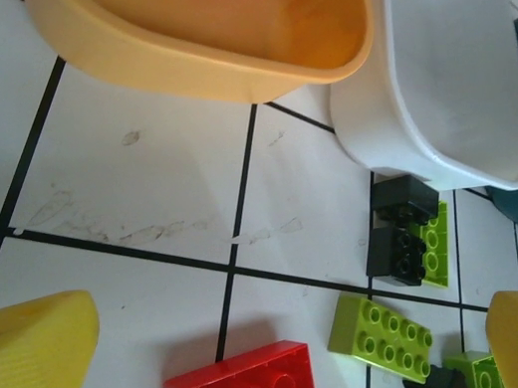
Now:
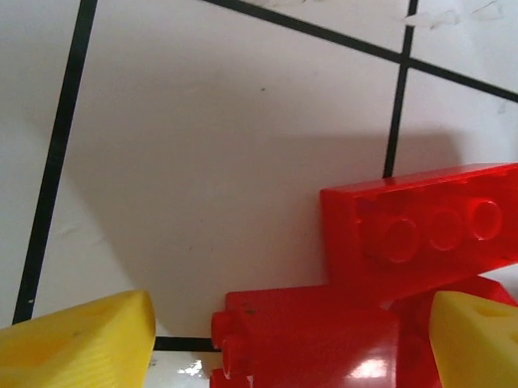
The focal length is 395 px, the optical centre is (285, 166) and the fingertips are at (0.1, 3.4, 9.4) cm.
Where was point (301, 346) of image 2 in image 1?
out of view
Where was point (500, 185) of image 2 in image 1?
[293, 361]
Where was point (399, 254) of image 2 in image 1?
out of view
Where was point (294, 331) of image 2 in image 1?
out of view
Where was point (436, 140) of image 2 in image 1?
[256, 325]
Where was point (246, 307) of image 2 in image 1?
out of view
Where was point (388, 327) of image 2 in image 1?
out of view
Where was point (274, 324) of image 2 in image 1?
out of view
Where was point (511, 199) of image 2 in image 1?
[302, 371]
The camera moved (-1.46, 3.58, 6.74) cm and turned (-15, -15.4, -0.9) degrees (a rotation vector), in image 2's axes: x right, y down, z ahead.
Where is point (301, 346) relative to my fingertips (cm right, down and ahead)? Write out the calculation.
Match in image 1: out of view, so can't triangulate
Depth: about 8.8 cm
Right of the camera = (x - centre x) * depth / focal length = (301 - 285) * 8.8 / 395 = 0.4 cm
Down from the camera = (y - centre y) * depth / focal length = (346 - 166) * 8.8 / 395 = 4.0 cm
From the fingertips = (right, down, depth) - fingertips = (0.4, 4.0, 8.8) - (0.1, 3.4, 9.4) = (0.3, 0.6, -0.6) cm
Between the fingers? yes
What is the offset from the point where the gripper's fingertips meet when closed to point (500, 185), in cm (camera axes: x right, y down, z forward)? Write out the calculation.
Match in image 1: (293, 361)
Lens distortion: small
Without the rotation = (293, 361) rotated by (15, 15.4, 0.9) degrees = (395, 250)
Disparity in x = 395 - 500 = -105 px
Pixels from centre = 395 - 285 = 110 px
Depth = (focal length * move right - pixels from centre * move ahead) / disparity = (395 * (-1.46) - 110 * 6.74) / (-105) = (-576.7 - 741.4) / (-105) = -1318.1 / (-105) = 12.6 cm
Right of the camera = (x - centre x) * depth / focal length = (500 - 285) * 12.6 / 395 = 6.9 cm
Down from the camera = (y - centre y) * depth / focal length = (185 - 166) * 12.6 / 395 = 0.6 cm
From the fingertips = (right, down, depth) - fingertips = (6.9, 0.6, 12.6) - (0.1, 3.4, 9.4) = (6.8, -2.8, 3.2) cm
Between the fingers? no
